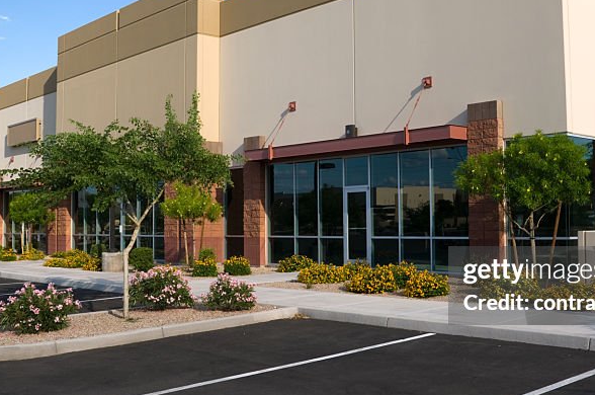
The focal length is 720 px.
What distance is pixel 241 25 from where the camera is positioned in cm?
2595

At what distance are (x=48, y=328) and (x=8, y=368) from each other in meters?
1.88

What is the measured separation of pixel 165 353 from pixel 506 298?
6.81 metres

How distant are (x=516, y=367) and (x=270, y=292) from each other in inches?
366

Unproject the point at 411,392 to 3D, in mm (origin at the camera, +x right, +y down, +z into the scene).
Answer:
(1261, 2148, 7989)

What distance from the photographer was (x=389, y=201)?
2090 cm

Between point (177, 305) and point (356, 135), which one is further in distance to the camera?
point (356, 135)

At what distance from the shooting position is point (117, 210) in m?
31.5

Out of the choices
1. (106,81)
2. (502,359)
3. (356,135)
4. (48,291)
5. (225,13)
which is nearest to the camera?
(502,359)

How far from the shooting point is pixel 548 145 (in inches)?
592

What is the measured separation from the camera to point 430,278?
16.3 m

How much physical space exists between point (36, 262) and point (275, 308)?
20602 mm

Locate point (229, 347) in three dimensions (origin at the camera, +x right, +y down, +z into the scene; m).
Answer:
(-1.02, 2.27, 11.15)

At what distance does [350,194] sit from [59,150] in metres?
10.3

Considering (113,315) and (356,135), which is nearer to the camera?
(113,315)

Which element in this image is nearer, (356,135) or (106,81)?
(356,135)

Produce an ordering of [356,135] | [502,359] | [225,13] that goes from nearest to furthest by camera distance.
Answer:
[502,359]
[356,135]
[225,13]

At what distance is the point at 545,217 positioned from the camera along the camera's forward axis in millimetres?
17569

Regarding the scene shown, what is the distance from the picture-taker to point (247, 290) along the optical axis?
46.5 ft

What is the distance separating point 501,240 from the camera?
56.8 ft

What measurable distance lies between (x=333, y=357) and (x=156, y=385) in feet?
8.66

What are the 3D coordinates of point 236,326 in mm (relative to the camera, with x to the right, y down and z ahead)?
(-1086, 2311, 13176)

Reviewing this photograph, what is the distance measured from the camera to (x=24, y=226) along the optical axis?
39.9 m
